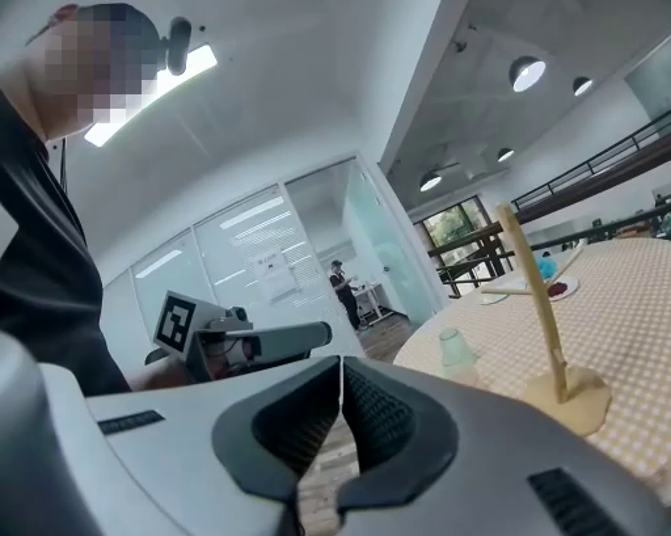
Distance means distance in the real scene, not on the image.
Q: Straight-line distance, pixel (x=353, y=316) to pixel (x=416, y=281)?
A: 2.34 meters
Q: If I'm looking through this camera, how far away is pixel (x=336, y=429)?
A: 1.45 meters
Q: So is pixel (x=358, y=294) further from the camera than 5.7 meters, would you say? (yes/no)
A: No
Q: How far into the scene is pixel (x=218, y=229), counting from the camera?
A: 2.01 meters
